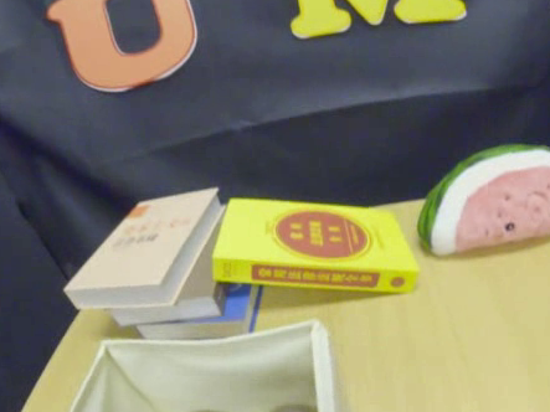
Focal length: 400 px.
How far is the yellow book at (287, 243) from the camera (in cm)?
52.4
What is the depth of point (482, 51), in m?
0.62
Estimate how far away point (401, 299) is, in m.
0.49
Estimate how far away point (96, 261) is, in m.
0.54
